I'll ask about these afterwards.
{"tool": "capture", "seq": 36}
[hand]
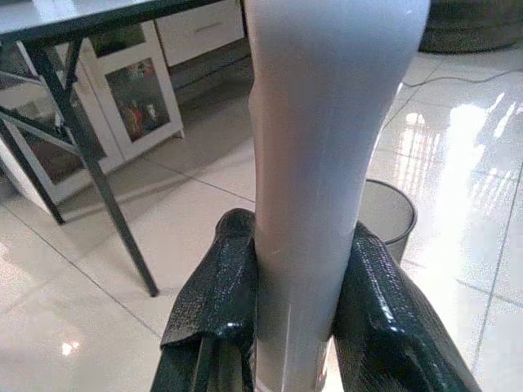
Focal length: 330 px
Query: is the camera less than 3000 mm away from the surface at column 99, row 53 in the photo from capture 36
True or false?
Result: true
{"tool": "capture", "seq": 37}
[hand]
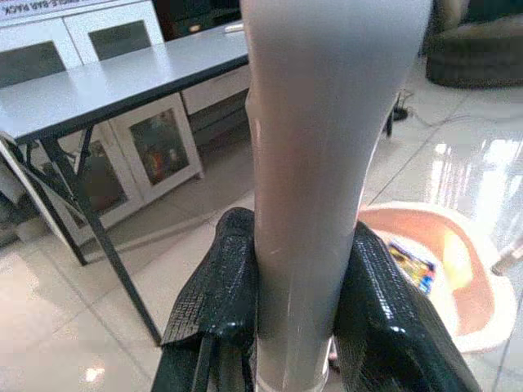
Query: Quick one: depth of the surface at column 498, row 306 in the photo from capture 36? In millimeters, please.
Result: 750
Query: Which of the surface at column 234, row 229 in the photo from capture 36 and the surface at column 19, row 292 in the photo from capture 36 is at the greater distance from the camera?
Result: surface at column 19, row 292 in the photo from capture 36
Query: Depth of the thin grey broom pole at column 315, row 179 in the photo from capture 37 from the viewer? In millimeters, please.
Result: 56
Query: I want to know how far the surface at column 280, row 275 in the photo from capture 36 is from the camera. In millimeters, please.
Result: 68
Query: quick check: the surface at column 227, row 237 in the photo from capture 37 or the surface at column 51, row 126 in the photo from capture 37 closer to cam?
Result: surface at column 227, row 237 in the photo from capture 37
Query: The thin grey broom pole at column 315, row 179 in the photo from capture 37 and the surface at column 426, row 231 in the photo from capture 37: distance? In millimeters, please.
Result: 508
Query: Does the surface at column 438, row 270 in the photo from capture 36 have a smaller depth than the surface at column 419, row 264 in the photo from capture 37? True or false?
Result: false
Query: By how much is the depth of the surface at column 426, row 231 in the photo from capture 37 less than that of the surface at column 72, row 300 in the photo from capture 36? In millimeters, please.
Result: 389
